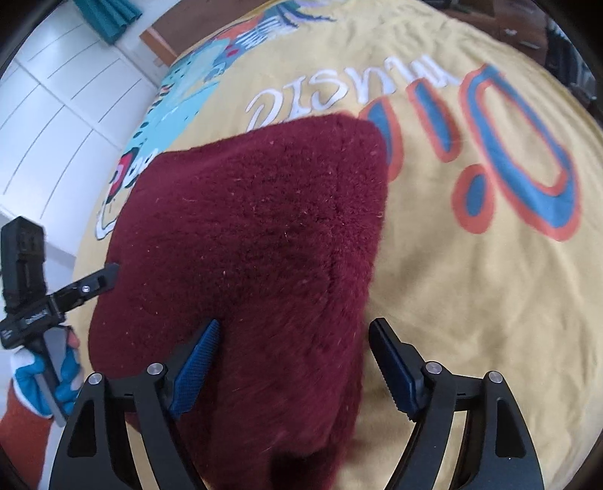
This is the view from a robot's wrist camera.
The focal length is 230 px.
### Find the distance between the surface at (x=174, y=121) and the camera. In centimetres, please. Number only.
43.7

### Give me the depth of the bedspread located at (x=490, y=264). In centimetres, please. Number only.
10.0

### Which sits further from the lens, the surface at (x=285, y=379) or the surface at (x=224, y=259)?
surface at (x=224, y=259)

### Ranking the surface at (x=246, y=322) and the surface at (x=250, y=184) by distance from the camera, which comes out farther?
surface at (x=250, y=184)

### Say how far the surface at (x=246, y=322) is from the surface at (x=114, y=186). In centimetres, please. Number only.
66.8

